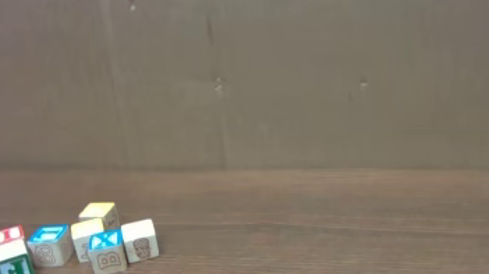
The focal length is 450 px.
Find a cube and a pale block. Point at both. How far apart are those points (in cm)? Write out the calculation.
Cube: at (49, 242), depth ≈ 43.7 cm
Pale block: at (105, 245), depth ≈ 42.6 cm
Gap across the image ≈ 5.9 cm
Depth gap = 43.7 - 42.6 = 1.1 cm
Distance = sqrt(gap across the image^2 + depth gap^2) = sqrt(5.9^2 + 1.1^2) = 6.0 cm
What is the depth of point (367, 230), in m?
0.482
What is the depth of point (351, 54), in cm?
55.9
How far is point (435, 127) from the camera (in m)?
0.585
